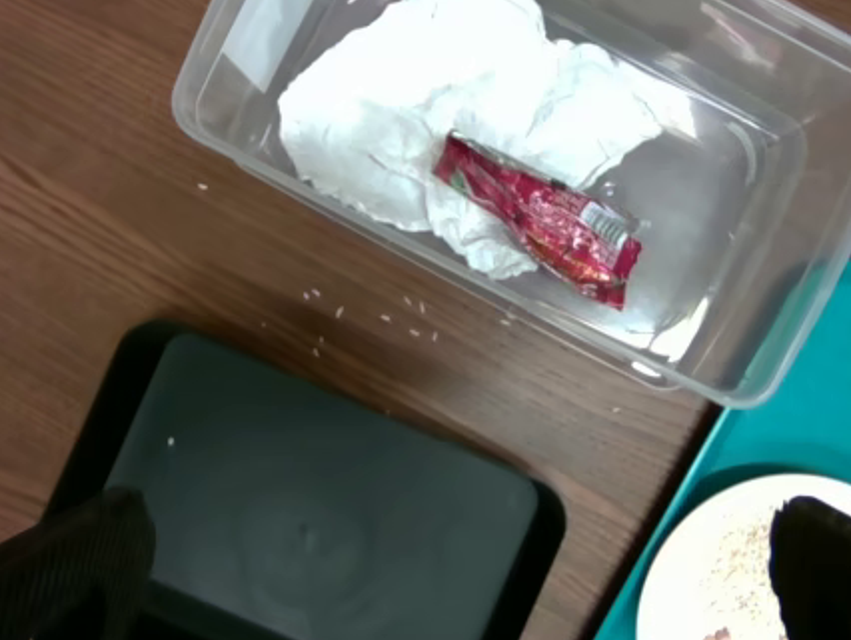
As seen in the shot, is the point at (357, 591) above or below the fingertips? The point at (357, 591) appears below the fingertips in the shot.
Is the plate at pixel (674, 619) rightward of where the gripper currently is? Yes.
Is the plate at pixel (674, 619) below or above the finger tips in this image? In the image, the plate at pixel (674, 619) is below the finger tips.
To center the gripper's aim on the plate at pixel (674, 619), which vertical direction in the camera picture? Should be down.
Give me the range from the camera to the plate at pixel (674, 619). 39.2 cm or so.
